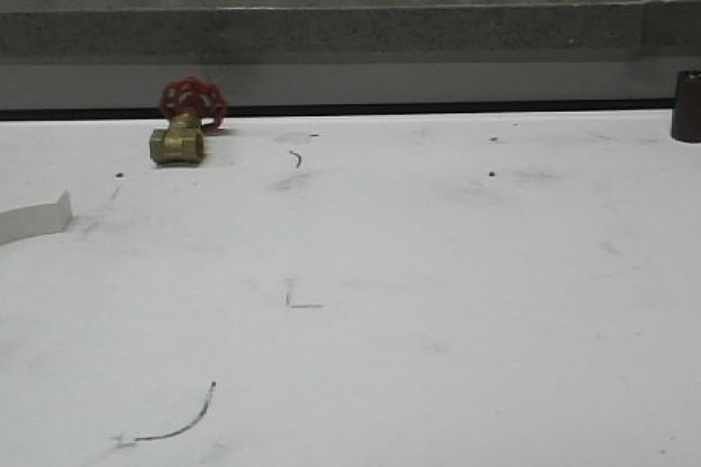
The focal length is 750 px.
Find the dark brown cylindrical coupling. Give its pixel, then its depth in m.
(695, 92), 0.575 m
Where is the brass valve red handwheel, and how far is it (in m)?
(193, 107), 0.600 m
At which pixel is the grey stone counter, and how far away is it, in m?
(109, 11), 0.624 m
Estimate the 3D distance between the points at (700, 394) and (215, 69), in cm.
48.1
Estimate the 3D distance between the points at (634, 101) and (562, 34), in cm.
9.7
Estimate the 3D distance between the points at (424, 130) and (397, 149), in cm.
4.2
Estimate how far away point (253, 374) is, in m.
0.35
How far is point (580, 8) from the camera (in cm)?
61.7
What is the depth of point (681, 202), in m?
0.51
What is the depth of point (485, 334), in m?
0.38
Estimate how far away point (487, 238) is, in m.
0.47
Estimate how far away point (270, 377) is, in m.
0.35
